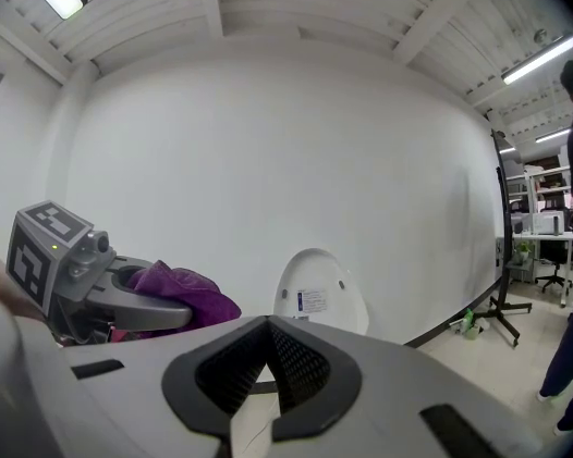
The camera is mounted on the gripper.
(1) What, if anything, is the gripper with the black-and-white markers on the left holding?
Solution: It is holding a purple cloth.
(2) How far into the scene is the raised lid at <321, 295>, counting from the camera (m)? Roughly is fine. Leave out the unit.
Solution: 0.70
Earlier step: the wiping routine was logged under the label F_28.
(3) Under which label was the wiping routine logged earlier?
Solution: The wiping routine was logged under the label F_28.
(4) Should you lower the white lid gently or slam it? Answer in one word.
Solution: Gently
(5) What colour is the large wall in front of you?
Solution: White
